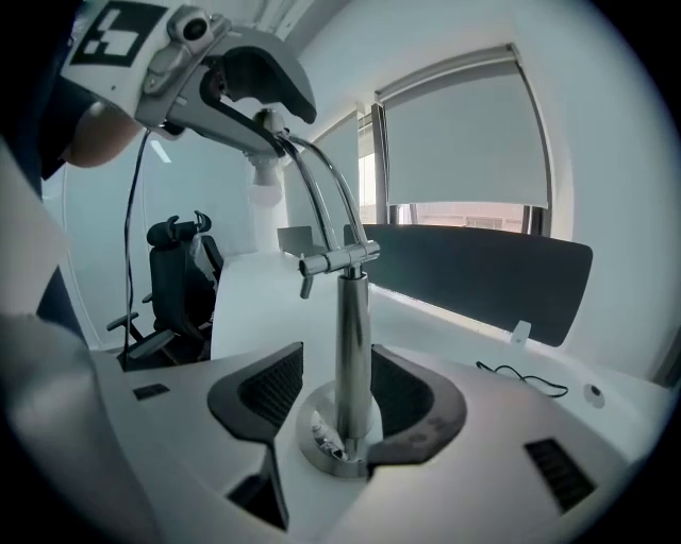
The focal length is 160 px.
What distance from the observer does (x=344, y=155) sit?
0.898 m

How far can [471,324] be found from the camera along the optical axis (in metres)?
0.361

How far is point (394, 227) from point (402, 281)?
0.184 meters

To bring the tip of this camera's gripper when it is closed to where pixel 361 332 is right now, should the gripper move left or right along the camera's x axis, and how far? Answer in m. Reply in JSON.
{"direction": "right", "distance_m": 0.023}

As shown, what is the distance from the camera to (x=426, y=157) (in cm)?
58.7

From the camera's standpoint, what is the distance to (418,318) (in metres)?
0.436

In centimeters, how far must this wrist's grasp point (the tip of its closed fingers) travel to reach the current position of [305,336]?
31.9

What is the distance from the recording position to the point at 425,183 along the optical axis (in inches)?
24.76

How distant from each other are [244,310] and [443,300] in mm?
656

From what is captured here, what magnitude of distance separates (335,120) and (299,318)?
1245 millimetres

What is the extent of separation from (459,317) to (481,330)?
3.05 inches

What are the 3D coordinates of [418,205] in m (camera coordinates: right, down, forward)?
(0.536, -0.433, 0.987)

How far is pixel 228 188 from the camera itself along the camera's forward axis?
1.448 m

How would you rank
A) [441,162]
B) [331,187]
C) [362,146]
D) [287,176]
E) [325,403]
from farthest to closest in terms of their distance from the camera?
[287,176], [331,187], [362,146], [441,162], [325,403]

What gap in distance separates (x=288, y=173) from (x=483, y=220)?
5.899 ft

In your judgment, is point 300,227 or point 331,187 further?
point 300,227

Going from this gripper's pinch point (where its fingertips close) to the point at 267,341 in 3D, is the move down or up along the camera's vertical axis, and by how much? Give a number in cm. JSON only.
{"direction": "down", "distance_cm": 13.2}

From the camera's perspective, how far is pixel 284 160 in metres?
1.557

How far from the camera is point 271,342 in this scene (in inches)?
14.43

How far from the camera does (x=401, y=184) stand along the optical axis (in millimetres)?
722

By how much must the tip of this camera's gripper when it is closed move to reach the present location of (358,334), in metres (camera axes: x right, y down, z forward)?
(0.021, -0.004, 0.010)

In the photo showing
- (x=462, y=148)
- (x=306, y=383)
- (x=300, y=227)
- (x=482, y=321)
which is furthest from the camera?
(x=300, y=227)

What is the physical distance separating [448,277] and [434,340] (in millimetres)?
177

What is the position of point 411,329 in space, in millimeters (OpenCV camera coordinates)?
(189, 161, 391)

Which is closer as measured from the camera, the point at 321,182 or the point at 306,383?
the point at 306,383

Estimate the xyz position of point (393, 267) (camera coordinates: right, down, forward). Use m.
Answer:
(0.189, -0.007, 0.552)

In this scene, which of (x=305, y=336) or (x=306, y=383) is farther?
(x=305, y=336)
